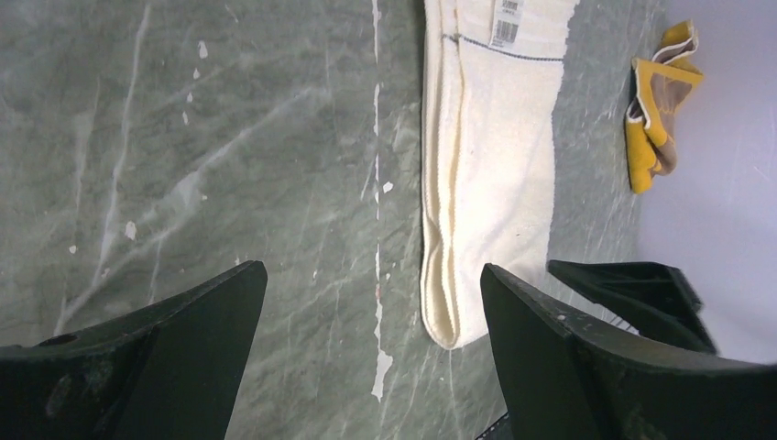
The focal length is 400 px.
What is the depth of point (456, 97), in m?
0.27
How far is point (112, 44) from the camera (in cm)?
14.9
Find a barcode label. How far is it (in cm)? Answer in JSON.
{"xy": [506, 32], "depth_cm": 28.9}
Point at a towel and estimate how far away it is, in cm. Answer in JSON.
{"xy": [667, 75], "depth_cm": 59.8}
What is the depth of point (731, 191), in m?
0.62
